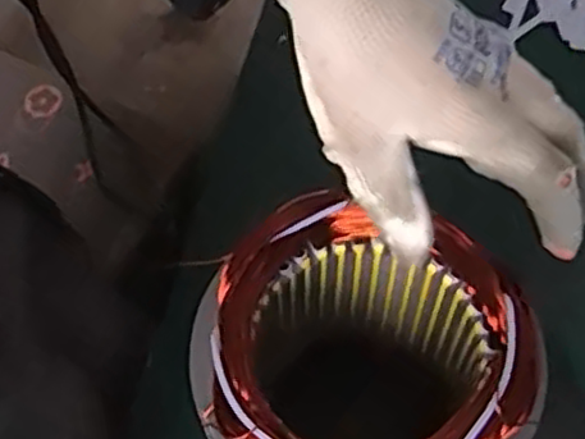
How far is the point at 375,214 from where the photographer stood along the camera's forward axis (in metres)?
0.335

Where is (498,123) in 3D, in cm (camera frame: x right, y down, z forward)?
(7.4, -3.4, 31.1)

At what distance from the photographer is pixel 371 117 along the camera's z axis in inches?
12.12

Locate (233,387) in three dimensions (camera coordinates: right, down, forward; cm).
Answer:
(-2.4, 6.9, 34.1)

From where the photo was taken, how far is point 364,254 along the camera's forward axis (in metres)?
0.407

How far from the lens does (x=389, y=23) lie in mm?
297

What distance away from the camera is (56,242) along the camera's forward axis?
54.8 cm

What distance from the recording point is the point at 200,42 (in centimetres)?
170.3

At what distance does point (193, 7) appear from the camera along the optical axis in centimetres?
34.8

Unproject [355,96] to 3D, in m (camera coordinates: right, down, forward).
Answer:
(0.022, -0.043, 0.306)

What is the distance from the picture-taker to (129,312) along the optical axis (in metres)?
0.652

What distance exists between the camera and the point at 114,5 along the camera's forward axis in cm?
171.9
